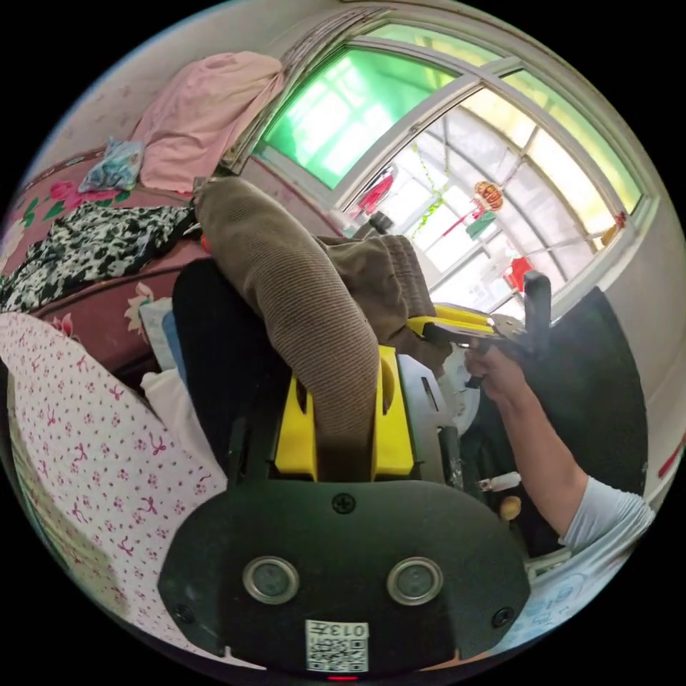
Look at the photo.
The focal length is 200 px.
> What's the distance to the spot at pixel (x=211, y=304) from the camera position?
Close to 0.200 meters.
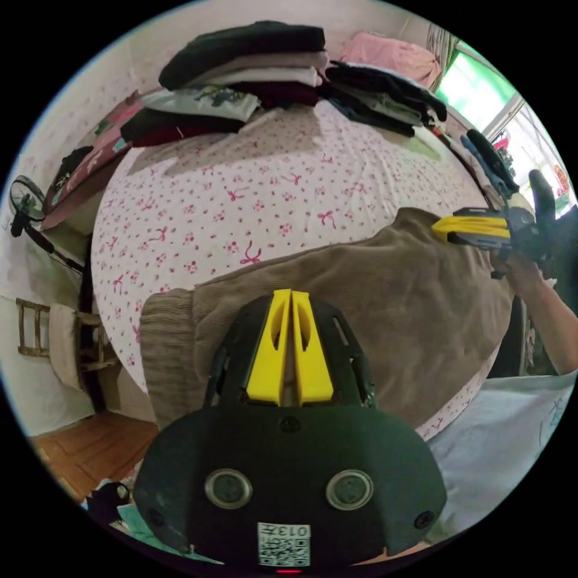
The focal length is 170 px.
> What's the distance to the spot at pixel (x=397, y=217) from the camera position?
Close to 0.215 meters.
